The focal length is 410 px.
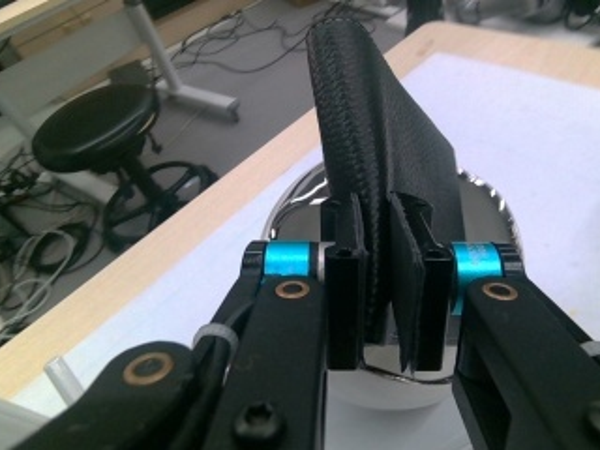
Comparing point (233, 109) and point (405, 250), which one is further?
point (233, 109)

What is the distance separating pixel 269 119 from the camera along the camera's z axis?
5.419ft

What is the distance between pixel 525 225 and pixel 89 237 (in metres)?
1.429

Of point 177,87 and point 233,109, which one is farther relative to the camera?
point 177,87

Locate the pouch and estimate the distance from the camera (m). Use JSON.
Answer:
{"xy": [381, 141], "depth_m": 0.123}

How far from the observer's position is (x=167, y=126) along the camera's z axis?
5.876 feet

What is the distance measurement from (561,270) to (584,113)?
0.178m

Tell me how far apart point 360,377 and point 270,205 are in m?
0.219

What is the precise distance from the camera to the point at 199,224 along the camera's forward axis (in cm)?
37.9

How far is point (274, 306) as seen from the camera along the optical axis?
2.80 inches

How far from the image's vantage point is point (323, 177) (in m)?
0.188

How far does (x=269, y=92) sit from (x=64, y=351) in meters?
1.605

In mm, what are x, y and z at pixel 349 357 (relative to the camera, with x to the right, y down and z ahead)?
(11, 28, 86)

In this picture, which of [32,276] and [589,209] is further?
[32,276]

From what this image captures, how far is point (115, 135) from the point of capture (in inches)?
38.39

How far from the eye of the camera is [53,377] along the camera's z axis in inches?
6.89

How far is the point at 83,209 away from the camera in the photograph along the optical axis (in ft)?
4.997

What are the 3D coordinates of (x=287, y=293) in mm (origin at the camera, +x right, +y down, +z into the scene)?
(-2, 13, 75)
